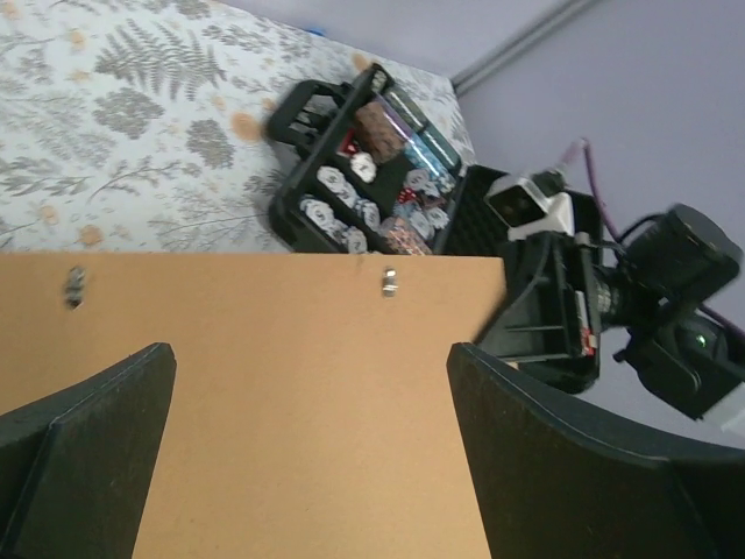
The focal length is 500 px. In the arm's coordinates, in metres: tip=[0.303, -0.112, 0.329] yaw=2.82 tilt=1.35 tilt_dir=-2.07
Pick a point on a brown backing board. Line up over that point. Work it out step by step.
Brown backing board: pixel (313, 468)
Where the gripper would land: (66, 445)
Error right in the image ≈ 0.101 m
Error up in the image ≈ -0.022 m
Image right, in the arm's axes = (cos(yaw), sin(yaw)) = (cos(2.82), sin(2.82)) = (-0.949, 0.316)
Image up, in the arm's axes = (-sin(yaw), cos(yaw)) = (-0.316, -0.949)
Move = error right × image right + error up × image up = 0.101 × (-0.949, 0.316) + (-0.022) × (-0.316, -0.949) = (-0.089, 0.053) m
New position = tip + move = (0.303, -0.112) + (-0.089, 0.053) = (0.214, -0.059) m
Length of the move = √((-0.089)² + 0.053²) = 0.104 m
Lined up before moving (within 0.02 m)? 0.104 ≥ 0.02, so no
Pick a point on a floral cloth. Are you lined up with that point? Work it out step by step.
Floral cloth: pixel (42, 122)
Where the gripper would land: (66, 445)
Error right in the image ≈ -0.075 m
Error up in the image ≈ 0.268 m
Image right, in the arm's axes = (cos(yaw), sin(yaw)) = (cos(2.82), sin(2.82)) = (-0.949, 0.316)
Image up, in the arm's axes = (-sin(yaw), cos(yaw)) = (-0.316, -0.949)
Move = error right × image right + error up × image up = -0.075 × (-0.949, 0.316) + 0.268 × (-0.316, -0.949) = (-0.014, -0.278) m
New position = tip + move = (0.303, -0.112) + (-0.014, -0.278) = (0.289, -0.390) m
Length of the move = √((-0.014)² + (-0.278)²) = 0.278 m
Lined up (within 0.02 m)? 0.278 ≥ 0.02, so no
